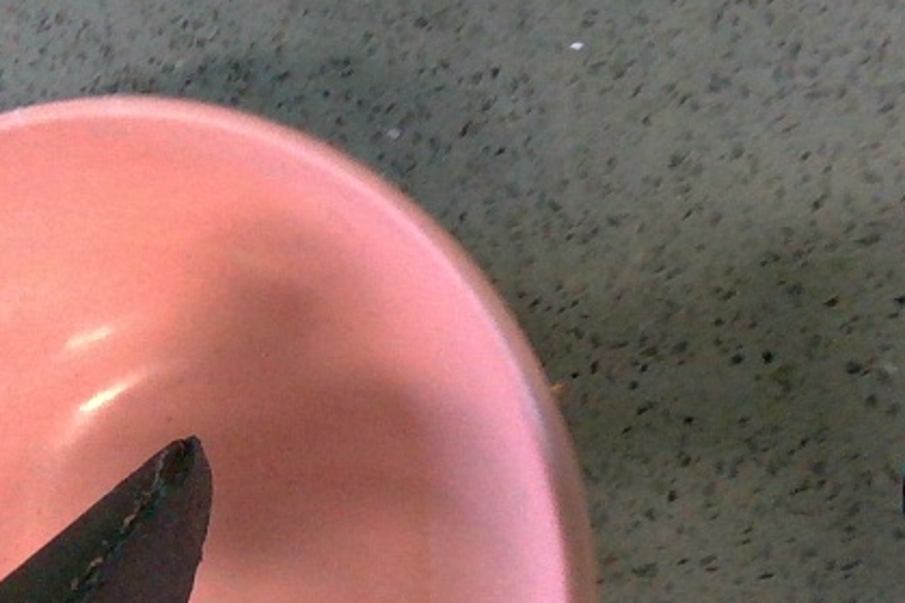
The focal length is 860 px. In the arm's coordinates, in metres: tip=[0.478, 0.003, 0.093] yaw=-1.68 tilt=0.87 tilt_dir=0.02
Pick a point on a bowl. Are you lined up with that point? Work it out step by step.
Bowl: at (68, 286)
Spot straight below the gripper: (528, 456)
Gap right in the image ≈ -0.078 m
Gap up in the image ≈ 0.031 m
Image right, in the arm's axes = (cos(yaw), sin(yaw)) = (cos(-1.68), sin(-1.68)) = (-0.109, -0.994)
Image up, in the arm's axes = (-sin(yaw), cos(yaw)) = (0.994, -0.109)
Move = gap right * image right + gap up * image up = -0.078 * (-0.109, -0.994) + 0.031 * (0.994, -0.109) = (0.039, 0.074) m
New position = tip + move = (0.478, 0.003) + (0.039, 0.074) = (0.517, 0.077) m
Length of the move = sqrt(0.039^2 + 0.074^2) = 0.084 m
Lined up (within 0.02 m)? 0.084 >= 0.02, so no
